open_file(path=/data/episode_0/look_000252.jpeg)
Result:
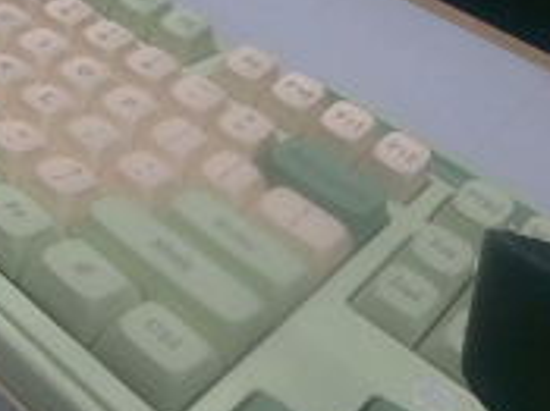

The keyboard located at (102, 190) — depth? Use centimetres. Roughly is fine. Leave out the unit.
17
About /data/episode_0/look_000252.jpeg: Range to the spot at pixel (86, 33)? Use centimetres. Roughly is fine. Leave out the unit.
22
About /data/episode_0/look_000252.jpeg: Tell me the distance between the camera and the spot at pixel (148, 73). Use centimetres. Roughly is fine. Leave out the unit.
21
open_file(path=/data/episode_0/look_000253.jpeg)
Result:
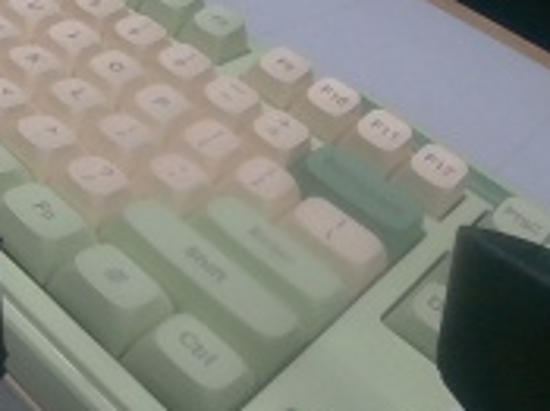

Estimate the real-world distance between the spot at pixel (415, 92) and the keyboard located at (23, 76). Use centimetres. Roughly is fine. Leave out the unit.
20
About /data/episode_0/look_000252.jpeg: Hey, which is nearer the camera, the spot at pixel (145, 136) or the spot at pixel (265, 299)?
spot at pixel (265, 299)
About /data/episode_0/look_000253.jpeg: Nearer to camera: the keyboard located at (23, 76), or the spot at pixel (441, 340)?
spot at pixel (441, 340)
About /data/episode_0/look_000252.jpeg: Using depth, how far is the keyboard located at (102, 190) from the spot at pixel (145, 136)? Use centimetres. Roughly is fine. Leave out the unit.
3
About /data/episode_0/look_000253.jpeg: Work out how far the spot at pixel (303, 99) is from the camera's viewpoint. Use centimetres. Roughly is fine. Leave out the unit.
21
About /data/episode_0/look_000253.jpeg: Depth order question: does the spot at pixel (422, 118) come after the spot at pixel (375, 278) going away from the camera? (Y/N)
Y
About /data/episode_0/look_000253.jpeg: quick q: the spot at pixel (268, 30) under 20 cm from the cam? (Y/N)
N
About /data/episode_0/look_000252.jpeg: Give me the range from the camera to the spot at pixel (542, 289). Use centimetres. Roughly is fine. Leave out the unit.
9
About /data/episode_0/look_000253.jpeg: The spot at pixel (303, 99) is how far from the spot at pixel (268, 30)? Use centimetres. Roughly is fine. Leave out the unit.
13
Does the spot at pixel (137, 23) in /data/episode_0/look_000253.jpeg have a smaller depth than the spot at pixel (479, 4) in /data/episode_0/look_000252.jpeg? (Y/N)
Y
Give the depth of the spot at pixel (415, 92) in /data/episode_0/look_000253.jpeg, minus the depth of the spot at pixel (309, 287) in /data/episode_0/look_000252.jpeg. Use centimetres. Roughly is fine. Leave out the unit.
17
